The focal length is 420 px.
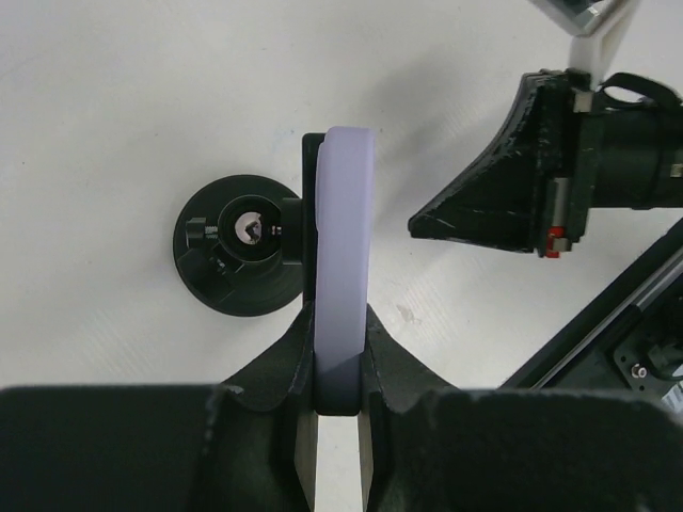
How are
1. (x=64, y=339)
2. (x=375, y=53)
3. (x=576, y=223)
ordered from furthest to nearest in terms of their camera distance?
(x=375, y=53)
(x=64, y=339)
(x=576, y=223)

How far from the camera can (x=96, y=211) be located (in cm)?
31.2

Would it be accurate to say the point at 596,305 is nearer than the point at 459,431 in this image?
No

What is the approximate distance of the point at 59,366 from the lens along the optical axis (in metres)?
0.308

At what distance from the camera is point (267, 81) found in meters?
0.341

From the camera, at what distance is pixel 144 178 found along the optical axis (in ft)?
1.047

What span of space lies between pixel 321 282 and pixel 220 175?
258 millimetres

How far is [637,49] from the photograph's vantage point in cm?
43.2

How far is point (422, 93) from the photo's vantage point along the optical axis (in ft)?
1.229

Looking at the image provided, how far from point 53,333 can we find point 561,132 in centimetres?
36.3

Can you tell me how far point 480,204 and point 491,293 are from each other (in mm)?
156

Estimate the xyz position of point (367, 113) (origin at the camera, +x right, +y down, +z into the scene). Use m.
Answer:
(0.021, -0.129, 0.362)

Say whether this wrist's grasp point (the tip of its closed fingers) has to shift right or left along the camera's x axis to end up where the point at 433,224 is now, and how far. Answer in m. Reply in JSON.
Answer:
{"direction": "right", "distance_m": 0.062}

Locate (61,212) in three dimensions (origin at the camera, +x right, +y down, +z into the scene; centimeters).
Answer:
(-20.8, -3.7, 30.6)

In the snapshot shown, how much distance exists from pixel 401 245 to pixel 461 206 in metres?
0.107

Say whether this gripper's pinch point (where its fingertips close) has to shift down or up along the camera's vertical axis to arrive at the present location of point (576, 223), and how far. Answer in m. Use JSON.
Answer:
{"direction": "up", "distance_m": 0.039}

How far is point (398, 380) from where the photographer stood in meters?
0.081

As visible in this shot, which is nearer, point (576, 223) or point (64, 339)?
point (576, 223)

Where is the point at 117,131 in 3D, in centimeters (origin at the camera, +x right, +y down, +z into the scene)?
(-17.1, -9.9, 31.4)

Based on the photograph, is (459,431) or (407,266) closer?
(459,431)

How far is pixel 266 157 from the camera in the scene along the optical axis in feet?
1.121

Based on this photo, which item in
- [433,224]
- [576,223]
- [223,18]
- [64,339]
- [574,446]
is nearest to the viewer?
[574,446]

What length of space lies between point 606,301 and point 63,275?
0.496 m

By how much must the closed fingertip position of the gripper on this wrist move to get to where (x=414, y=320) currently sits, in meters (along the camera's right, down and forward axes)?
(0.065, 0.035, 0.228)

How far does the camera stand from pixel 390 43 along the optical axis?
0.366m

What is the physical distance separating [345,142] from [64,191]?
291 millimetres

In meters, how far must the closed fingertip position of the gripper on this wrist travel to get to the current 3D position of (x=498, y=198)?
0.158
